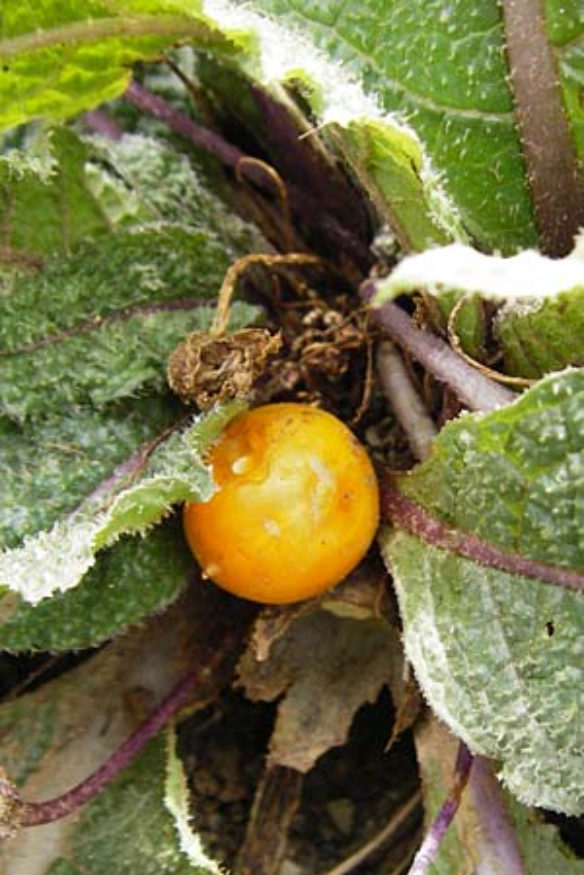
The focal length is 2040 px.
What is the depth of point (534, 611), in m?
0.28
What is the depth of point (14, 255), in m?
0.31
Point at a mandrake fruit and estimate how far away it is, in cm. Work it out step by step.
Location: (285, 504)
Edges: (240, 595), (329, 415)
Size in the image = sqrt((329 - 240)**2 + (595 - 415)**2) = 201 px
True size ~ 2.9 cm
Distance from the camera = focal length * true size / size in the image = 2040 * 2.9 / 201 = 29.4 cm
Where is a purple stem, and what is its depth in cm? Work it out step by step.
Location: (248, 170)
Edges: (129, 86), (370, 259)
Size in the image = sqrt((370 - 129)**2 + (259 - 86)**2) = 297 px
True size ~ 5.1 cm
Distance from the camera = focal length * true size / size in the image = 2040 * 5.1 / 297 = 35.0 cm
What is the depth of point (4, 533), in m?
0.29
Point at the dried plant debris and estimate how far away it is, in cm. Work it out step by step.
Location: (318, 677)
Edges: (269, 763), (370, 615)
Size in the image = sqrt((370 - 269)**2 + (763 - 615)**2) = 179 px
True size ~ 2.8 cm
Distance from the camera = focal length * true size / size in the image = 2040 * 2.8 / 179 = 31.9 cm
